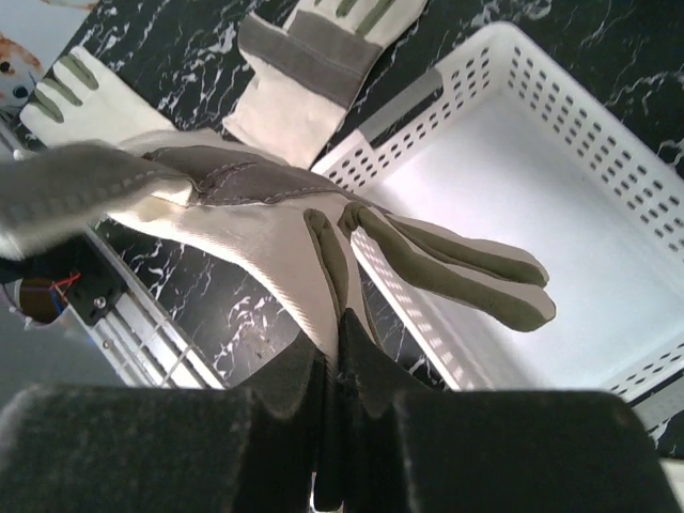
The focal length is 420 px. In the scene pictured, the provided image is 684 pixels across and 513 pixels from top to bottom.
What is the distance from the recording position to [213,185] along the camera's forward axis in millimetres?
139

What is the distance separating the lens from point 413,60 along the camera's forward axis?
44.0 centimetres

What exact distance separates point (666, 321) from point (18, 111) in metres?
0.852

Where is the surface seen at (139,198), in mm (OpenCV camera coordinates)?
(-59, -18, 120)

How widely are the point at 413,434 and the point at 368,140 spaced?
13.80 inches

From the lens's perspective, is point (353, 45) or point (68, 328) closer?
point (353, 45)

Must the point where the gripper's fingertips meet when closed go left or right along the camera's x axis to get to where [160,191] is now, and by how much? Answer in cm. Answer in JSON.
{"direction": "left", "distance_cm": 5.2}

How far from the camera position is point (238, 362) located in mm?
449

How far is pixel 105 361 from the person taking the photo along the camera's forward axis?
1.639ft

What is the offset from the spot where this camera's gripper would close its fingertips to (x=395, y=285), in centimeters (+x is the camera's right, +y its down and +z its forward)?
(4.9, 0.2, 21.6)

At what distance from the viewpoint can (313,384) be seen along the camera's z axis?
0.081 m

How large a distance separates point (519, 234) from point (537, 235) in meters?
0.014

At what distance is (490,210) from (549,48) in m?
0.169

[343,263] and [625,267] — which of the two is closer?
[343,263]

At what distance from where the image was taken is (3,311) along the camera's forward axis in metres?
0.562

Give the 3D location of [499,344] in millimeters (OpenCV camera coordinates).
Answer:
(141, 75, 374)

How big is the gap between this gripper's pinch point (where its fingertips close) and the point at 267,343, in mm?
310

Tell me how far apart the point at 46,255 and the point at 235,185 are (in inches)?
18.17

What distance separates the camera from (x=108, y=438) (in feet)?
0.100

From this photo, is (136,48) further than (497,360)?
Yes

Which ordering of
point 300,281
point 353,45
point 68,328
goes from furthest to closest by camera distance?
point 68,328 > point 353,45 > point 300,281

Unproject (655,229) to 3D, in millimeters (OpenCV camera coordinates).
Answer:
(248, -25, 328)

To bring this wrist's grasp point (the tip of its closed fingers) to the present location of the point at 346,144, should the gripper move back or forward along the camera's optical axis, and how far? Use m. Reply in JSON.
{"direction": "forward", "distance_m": 0.208}

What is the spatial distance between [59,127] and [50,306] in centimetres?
24.4

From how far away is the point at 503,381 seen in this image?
369 mm

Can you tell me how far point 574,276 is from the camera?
14.29 inches

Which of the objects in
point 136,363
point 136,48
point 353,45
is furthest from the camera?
point 136,48
